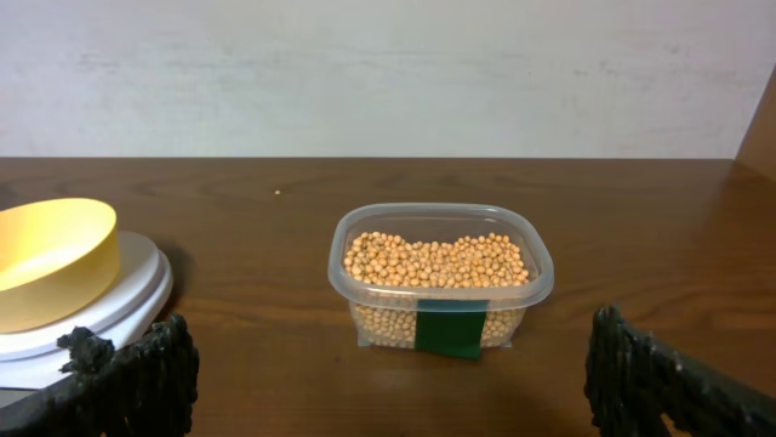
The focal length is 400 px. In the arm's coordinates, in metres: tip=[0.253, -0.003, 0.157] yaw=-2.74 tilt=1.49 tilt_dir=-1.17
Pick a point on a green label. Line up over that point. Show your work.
Green label: pixel (449, 330)
Spot straight below the gripper: below the image
Offset right in the image ≈ 0.042 m
Offset up in the image ≈ 0.137 m
Image right, in the arm's axes = (cos(yaw), sin(yaw)) = (cos(-2.74), sin(-2.74)) = (-0.920, -0.391)
Image up, in the arm's axes = (-sin(yaw), cos(yaw)) = (0.391, -0.920)
Move = offset right * image right + offset up * image up = 0.042 * (-0.920, -0.391) + 0.137 * (0.391, -0.920) = (0.015, -0.142) m
New position = tip + move = (0.253, -0.003) + (0.015, -0.142) = (0.268, -0.145) m
Length of the move = sqrt(0.015^2 + (-0.142)^2) = 0.143 m
Already lined up (within 0.02 m)? 0.143 >= 0.02, so no
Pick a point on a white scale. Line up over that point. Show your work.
White scale: pixel (121, 298)
Spot straight below the gripper: below the image
Offset right in the image ≈ -0.197 m
Offset up in the image ≈ 0.156 m
Image right, in the arm's axes = (cos(yaw), sin(yaw)) = (cos(-2.74), sin(-2.74)) = (-0.920, -0.391)
Image up, in the arm's axes = (-sin(yaw), cos(yaw)) = (0.391, -0.920)
Move = offset right * image right + offset up * image up = -0.197 * (-0.920, -0.391) + 0.156 * (0.391, -0.920) = (0.242, -0.066) m
New position = tip + move = (0.253, -0.003) + (0.242, -0.066) = (0.495, -0.069) m
Length of the move = sqrt(0.242^2 + (-0.066)^2) = 0.251 m
Already lined up (within 0.02 m)? 0.251 >= 0.02, so no
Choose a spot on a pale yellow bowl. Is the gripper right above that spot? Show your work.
Pale yellow bowl: pixel (50, 253)
Spot straight below the gripper: below the image
Offset right in the image ≈ -0.280 m
Offset up in the image ≈ 0.200 m
Image right, in the arm's axes = (cos(yaw), sin(yaw)) = (cos(-2.74), sin(-2.74)) = (-0.920, -0.391)
Image up, in the arm's axes = (-sin(yaw), cos(yaw)) = (0.391, -0.920)
Move = offset right * image right + offset up * image up = -0.280 * (-0.920, -0.391) + 0.200 * (0.391, -0.920) = (0.336, -0.075) m
New position = tip + move = (0.253, -0.003) + (0.336, -0.075) = (0.589, -0.078) m
Length of the move = sqrt(0.336^2 + (-0.075)^2) = 0.344 m
Lined up (within 0.02 m)? 0.344 >= 0.02, so no
